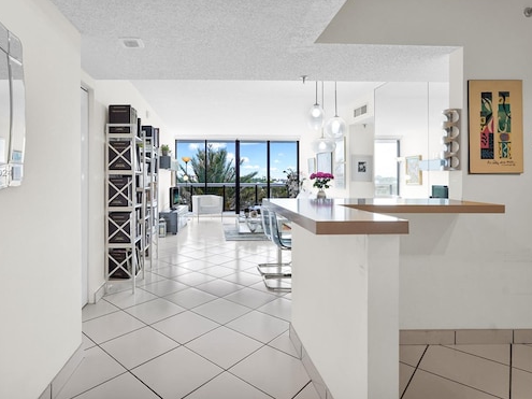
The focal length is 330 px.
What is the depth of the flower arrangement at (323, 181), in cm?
313.3
